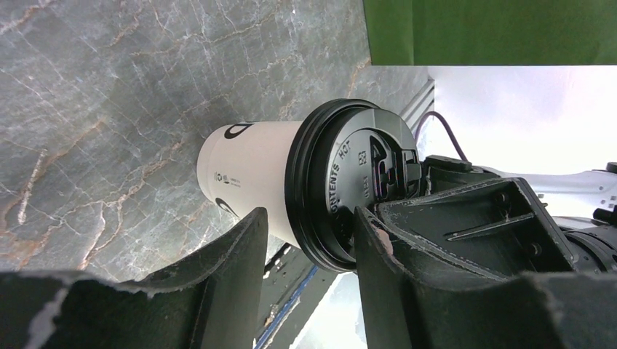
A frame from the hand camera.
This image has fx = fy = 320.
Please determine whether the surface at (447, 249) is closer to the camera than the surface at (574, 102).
Yep

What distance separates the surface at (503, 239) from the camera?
It's 160mm away.

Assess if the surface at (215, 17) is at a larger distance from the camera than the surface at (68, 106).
Yep

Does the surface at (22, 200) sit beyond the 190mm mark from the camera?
Nope

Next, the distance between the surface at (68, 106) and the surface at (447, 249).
It comes to 190mm.

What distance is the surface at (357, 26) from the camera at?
It's roughly 355mm from the lens.

